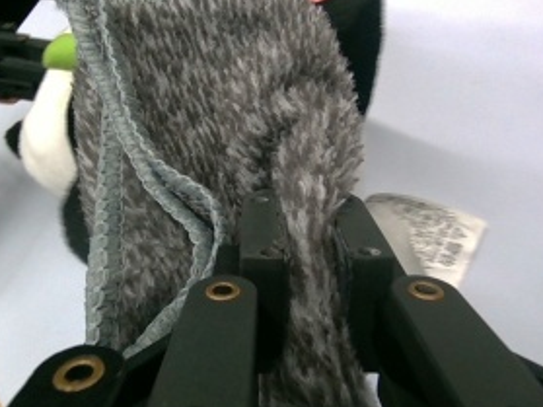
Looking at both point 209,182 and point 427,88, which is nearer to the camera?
point 209,182

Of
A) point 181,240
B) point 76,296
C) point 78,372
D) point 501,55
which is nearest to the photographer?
point 78,372

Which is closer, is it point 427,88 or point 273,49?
point 273,49

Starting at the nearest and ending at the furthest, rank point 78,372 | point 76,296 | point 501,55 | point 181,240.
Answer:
1. point 78,372
2. point 181,240
3. point 501,55
4. point 76,296

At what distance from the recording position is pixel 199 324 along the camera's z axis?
63 millimetres

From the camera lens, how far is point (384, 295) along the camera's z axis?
2.95 inches

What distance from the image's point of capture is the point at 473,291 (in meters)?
0.195

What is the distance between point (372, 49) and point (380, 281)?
12.8 centimetres

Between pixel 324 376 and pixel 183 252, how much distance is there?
4.7cm

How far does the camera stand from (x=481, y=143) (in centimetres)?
21.9

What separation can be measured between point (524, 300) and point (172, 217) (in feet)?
0.528

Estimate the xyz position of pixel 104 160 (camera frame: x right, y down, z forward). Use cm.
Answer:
(-4.3, -1.1, 10.9)

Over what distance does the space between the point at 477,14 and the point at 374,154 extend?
0.340 ft

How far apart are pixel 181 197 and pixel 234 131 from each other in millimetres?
24

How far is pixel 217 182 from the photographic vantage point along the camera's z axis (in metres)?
0.116

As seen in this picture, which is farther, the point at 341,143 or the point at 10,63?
the point at 10,63

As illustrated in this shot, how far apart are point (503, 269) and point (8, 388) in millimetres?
325

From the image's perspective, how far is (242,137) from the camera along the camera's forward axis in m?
0.115

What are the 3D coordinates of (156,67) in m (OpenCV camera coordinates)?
(-0.033, -0.039, 0.121)

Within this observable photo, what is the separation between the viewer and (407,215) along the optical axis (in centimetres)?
22.2

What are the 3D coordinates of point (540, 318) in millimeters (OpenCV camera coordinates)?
(114, 49, 181)

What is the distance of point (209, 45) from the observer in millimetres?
124

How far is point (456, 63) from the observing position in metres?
0.242
